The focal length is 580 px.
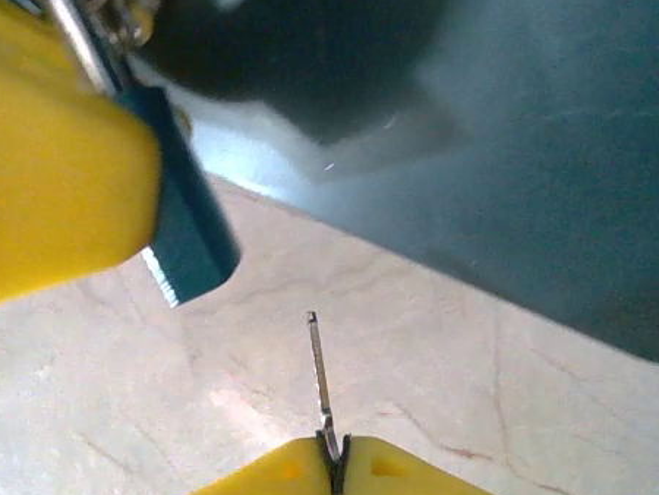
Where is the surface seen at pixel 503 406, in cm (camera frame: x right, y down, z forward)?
(4.2, 3.9, 13.9)

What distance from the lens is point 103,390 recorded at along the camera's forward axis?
0.200 metres

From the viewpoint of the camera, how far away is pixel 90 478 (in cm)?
19.9

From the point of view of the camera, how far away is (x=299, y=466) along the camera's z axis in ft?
0.264

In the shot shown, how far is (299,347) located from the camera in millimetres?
166

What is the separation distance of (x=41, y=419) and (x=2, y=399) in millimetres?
25

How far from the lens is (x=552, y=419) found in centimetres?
13.3

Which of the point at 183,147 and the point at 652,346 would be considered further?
the point at 652,346

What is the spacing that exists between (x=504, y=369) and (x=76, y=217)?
10.8cm

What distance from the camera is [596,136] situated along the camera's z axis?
12.4cm

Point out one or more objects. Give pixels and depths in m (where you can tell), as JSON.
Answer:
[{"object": "padlock", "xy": [182, 214], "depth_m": 0.076}, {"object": "thin metal key", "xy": [321, 380]}]

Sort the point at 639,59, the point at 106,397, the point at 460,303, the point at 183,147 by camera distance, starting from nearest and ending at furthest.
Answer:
the point at 183,147
the point at 639,59
the point at 460,303
the point at 106,397

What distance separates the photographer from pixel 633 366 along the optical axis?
12.7cm

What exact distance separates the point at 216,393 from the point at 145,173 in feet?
0.398

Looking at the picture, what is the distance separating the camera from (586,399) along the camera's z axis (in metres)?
0.130

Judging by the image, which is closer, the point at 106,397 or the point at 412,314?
the point at 412,314

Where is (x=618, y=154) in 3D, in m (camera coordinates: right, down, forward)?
(0.062, -0.020, 0.124)

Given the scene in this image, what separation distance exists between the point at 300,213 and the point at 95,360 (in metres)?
0.096
